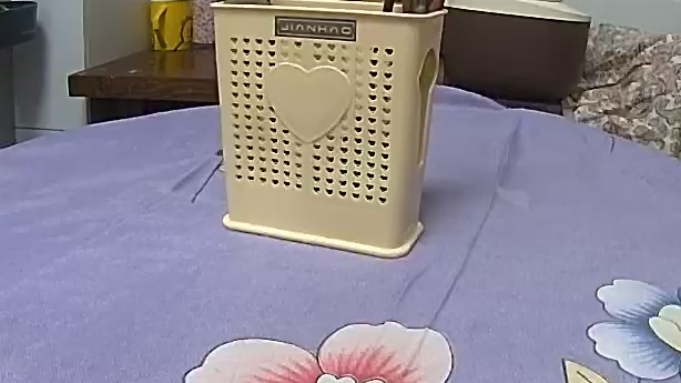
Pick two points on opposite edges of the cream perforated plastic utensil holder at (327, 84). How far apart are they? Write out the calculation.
True size ≈ 13.6 cm
Edges: (221, 112), (427, 134)
Apparent size = √((427 − 221)² + (134 − 112)²) = 207 px
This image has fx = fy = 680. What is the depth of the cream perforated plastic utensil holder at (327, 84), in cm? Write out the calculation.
Distance = focal length × true size ÷ apparent size = 680 × 13.6 ÷ 207 = 44.7 cm
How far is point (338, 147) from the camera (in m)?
0.42
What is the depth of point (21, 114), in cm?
116.5
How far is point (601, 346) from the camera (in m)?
0.34
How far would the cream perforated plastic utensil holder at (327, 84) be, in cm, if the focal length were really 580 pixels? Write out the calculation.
Distance = focal length × true size ÷ apparent size = 580 × 13.6 ÷ 207 = 38.1 cm
